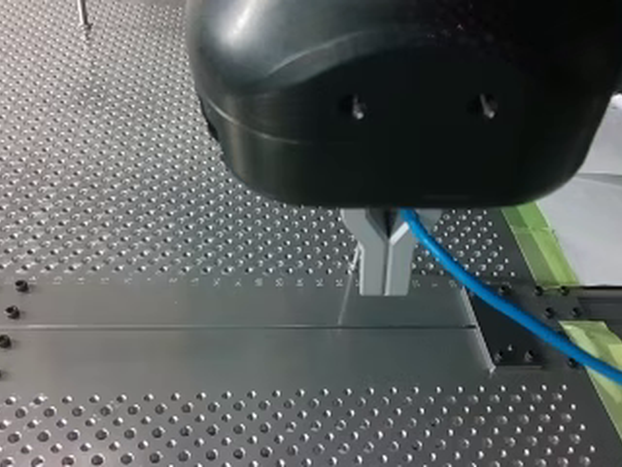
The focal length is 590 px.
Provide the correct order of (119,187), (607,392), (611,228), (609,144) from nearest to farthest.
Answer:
1. (607,392)
2. (119,187)
3. (611,228)
4. (609,144)

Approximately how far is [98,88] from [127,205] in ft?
0.777

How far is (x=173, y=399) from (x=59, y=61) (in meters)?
0.554

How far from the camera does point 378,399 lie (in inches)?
19.31

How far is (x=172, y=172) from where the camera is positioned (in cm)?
68.1

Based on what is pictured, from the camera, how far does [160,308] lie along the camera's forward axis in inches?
21.11

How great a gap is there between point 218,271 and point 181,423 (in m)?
0.163

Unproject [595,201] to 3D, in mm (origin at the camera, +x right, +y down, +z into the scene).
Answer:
(366, -41, 746)

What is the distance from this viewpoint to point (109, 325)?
0.515 meters

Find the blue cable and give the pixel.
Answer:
(531, 322)

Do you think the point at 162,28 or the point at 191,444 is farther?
the point at 162,28

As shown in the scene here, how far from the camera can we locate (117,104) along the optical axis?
2.512ft

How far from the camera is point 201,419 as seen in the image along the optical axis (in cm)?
46.4

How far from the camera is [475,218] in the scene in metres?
0.686

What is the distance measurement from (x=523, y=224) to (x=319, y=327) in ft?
0.988

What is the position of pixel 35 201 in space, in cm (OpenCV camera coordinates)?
(-27.9, -3.2, 61.9)

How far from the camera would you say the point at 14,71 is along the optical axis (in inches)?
31.14

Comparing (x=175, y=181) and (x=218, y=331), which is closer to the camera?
(x=218, y=331)
